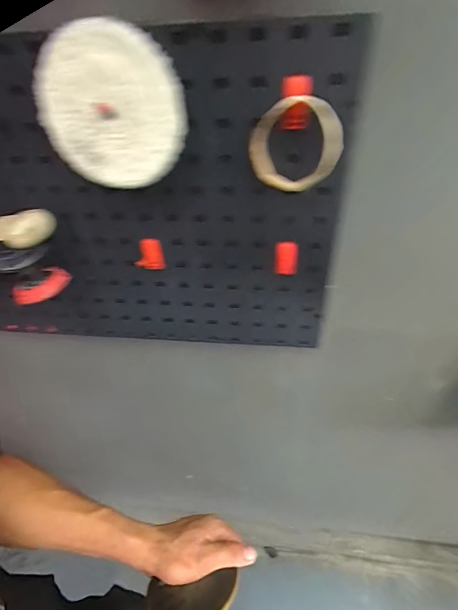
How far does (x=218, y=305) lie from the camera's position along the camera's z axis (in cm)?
58.5

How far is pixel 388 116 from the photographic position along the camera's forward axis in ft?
1.270

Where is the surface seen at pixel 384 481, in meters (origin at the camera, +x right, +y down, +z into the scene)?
(0.430, 0.486, 0.993)

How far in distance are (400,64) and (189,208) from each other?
0.272 m

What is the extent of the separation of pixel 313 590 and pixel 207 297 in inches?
42.61

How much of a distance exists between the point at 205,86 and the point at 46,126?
18.6 cm

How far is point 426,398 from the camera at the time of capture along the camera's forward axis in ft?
2.251

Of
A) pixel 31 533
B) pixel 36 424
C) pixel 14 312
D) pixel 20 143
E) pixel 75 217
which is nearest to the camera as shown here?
pixel 31 533

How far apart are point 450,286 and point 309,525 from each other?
0.935 m

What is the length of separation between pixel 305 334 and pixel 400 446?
1.778 feet

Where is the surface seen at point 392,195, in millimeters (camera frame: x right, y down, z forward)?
(201, -135, 442)

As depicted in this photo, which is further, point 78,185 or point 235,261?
point 235,261

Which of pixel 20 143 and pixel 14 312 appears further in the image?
pixel 14 312

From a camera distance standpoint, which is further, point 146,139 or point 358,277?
point 358,277

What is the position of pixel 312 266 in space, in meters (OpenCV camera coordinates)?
(0.120, -0.055, 0.515)

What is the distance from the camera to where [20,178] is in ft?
1.559

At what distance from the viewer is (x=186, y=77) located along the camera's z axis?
1.155 ft

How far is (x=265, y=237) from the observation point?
48.8 centimetres

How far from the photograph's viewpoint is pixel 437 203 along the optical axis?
1.471 feet

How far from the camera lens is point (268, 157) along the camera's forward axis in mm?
404

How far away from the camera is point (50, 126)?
0.402m

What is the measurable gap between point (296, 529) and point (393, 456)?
1.422ft

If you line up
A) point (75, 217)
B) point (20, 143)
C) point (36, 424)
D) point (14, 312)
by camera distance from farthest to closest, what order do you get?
point (36, 424) → point (14, 312) → point (75, 217) → point (20, 143)
